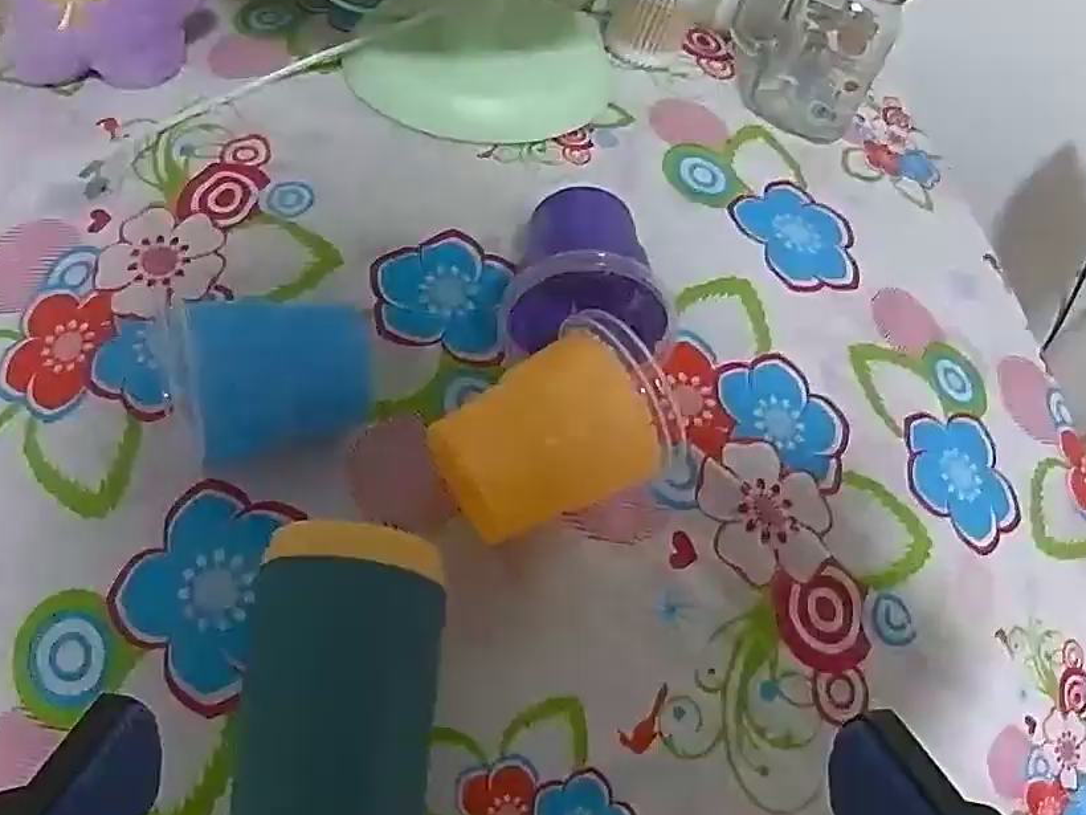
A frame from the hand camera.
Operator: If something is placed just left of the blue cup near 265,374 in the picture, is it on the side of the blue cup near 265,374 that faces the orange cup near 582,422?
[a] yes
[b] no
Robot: [b]
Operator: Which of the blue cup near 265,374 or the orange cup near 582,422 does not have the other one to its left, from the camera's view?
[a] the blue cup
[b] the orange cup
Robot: [a]
